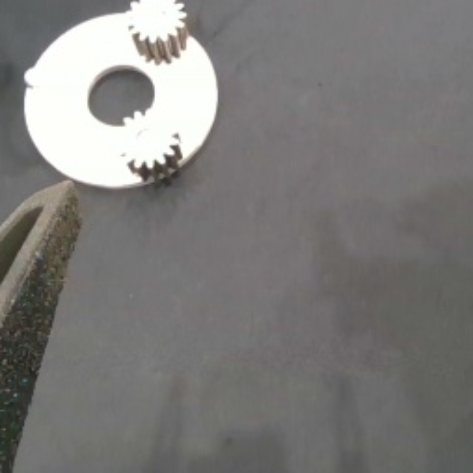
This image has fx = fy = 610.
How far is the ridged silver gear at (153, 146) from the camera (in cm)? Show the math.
Actual size: about 3.4 cm
Opposite edges: (127, 146), (179, 146)
Size in pixels = 179 - 127 = 52 px
Distance = focal length * actual size / size in pixels = 610 * 3.4 / 52 = 39.9 cm
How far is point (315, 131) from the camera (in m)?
0.428
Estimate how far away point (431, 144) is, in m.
0.423
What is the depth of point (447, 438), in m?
0.366
